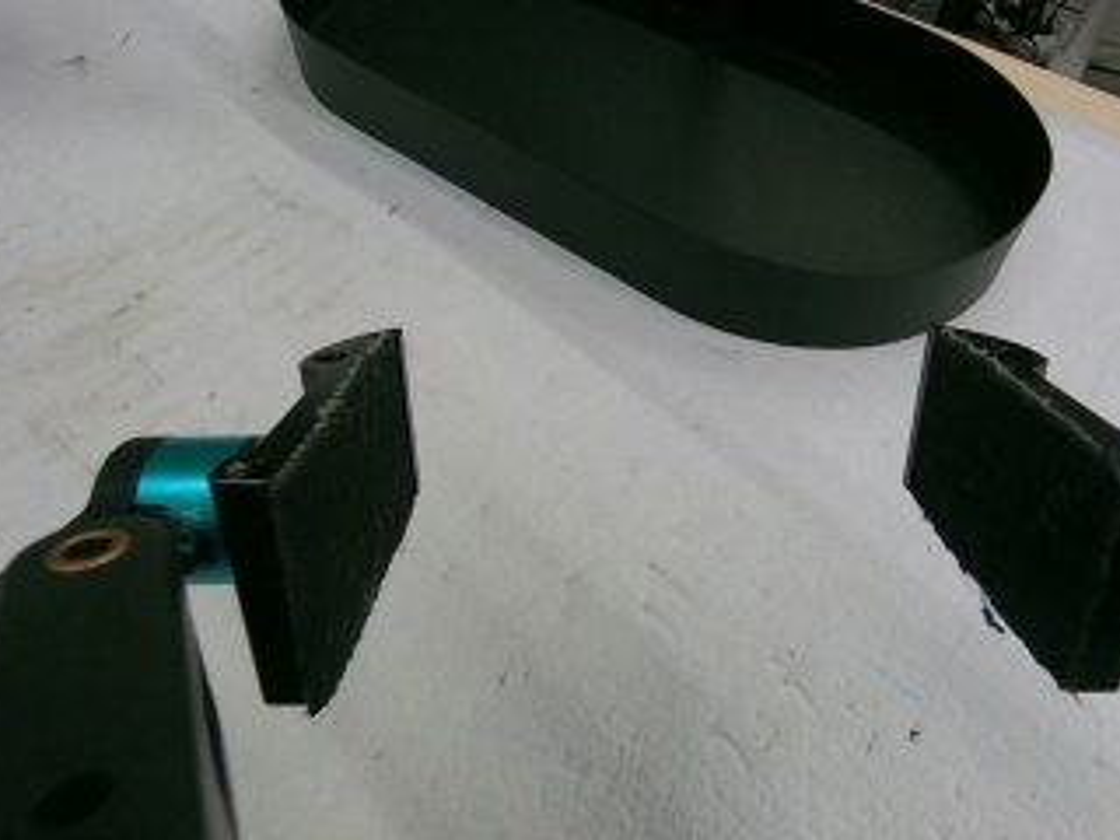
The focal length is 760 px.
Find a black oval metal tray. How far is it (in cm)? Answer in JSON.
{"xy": [785, 159], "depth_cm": 27.8}
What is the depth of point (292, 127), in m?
0.277
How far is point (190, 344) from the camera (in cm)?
21.4
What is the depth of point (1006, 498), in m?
0.089
